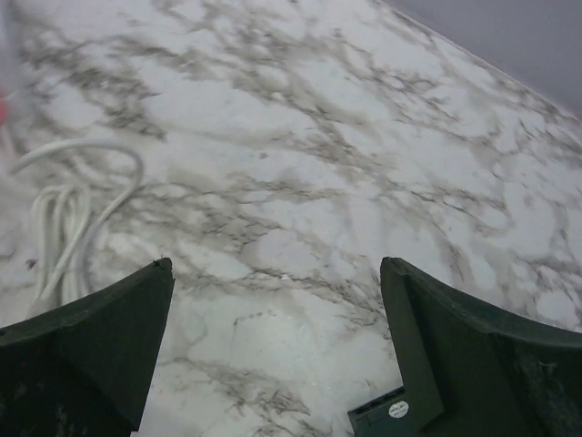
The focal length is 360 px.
Would point (45, 190) be farther from the viewpoint than point (282, 126)? Format: JSON
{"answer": false}
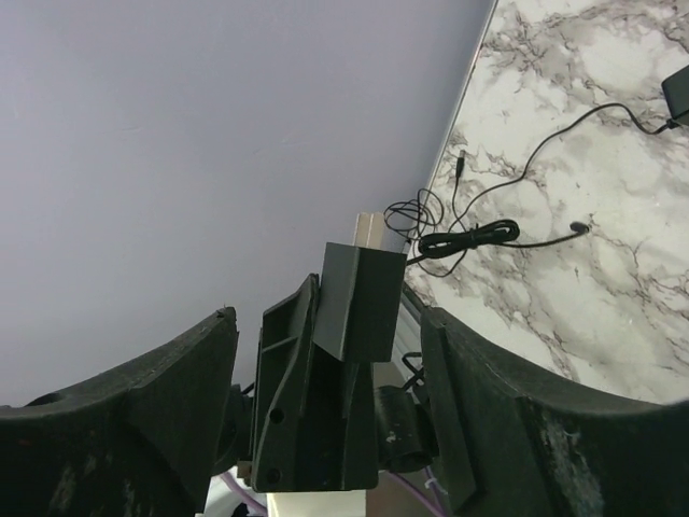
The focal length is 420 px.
Would point (666, 362) be farther from the viewpoint than point (177, 201)? Format: JSON
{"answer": false}
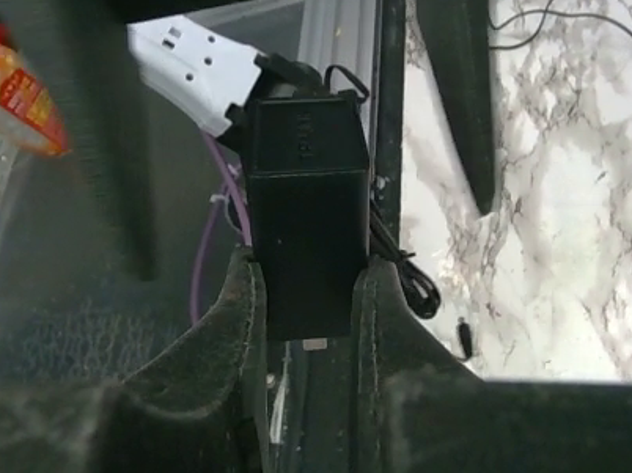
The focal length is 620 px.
Would point (525, 198) be farther from the viewpoint than point (329, 102)? Format: JSON
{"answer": true}
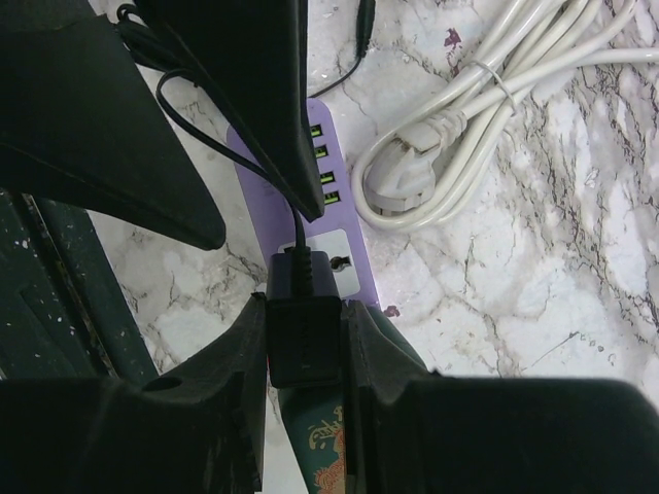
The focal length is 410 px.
Would point (23, 239) be farther from the viewpoint than point (120, 94)? Format: JSON
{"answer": true}
